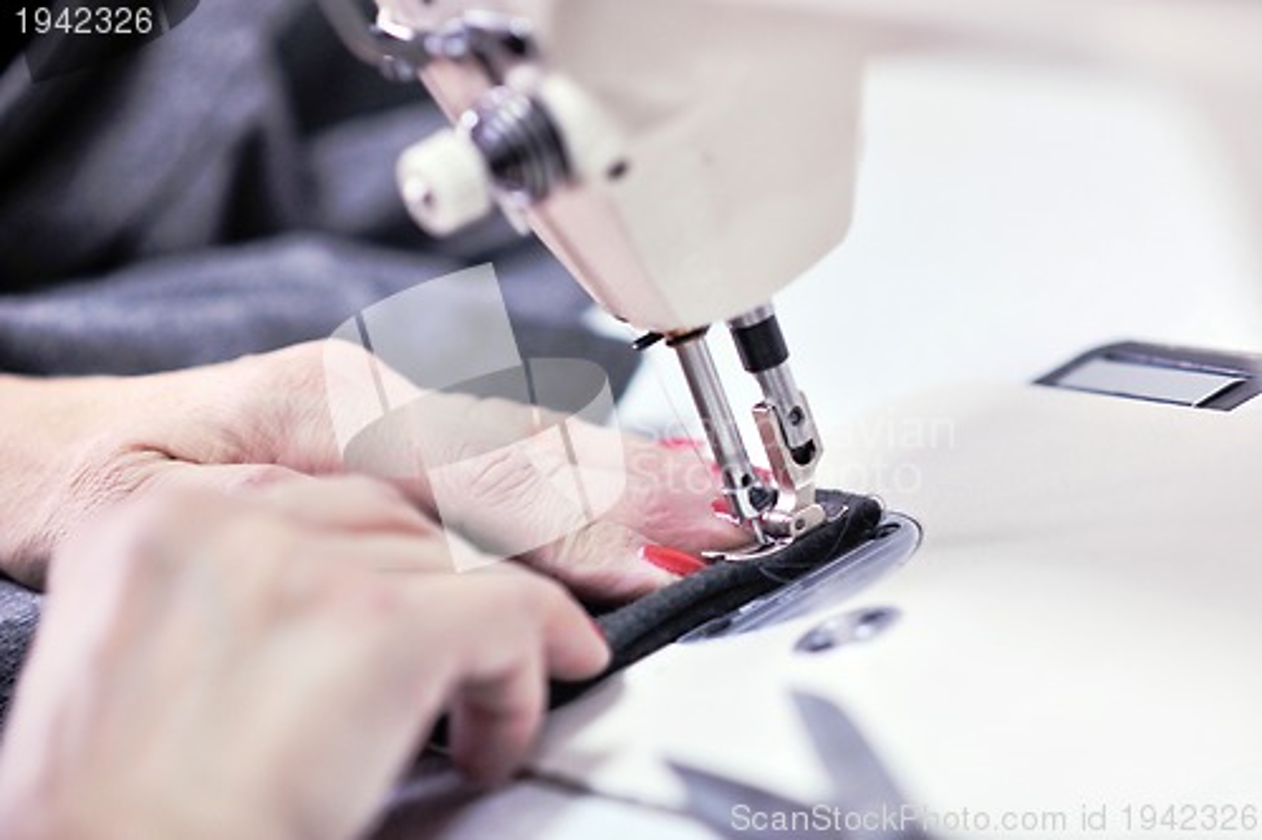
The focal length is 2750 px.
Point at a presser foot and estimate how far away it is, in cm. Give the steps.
Pixel: (778, 533)
Endpoints: (707, 561), (846, 505)
Apparent size = sqrt((846 - 707)**2 + (561 - 505)**2) = 150 px
Real size ~ 2.8 cm
Depth = focal length * real size / apparent size = 2750 * 2.8 / 150 = 51.3 cm
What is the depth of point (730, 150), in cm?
45.8
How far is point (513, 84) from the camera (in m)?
0.446
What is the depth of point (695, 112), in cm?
45.1
